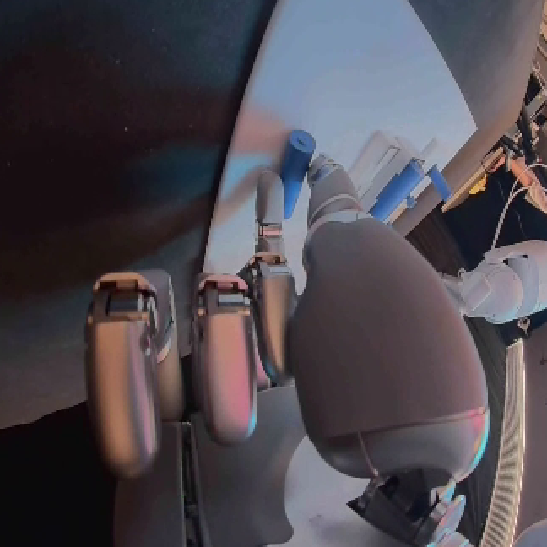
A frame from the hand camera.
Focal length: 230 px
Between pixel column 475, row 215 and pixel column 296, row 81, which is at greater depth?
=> Pixel column 475, row 215.
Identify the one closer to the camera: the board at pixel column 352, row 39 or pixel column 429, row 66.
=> The board at pixel column 352, row 39.
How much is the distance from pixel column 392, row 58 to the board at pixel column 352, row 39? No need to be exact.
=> 35 mm.
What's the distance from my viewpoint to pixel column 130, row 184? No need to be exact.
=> 89 mm.
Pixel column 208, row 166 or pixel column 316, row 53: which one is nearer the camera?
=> Pixel column 316, row 53.
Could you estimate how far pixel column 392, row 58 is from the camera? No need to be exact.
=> 89 mm.
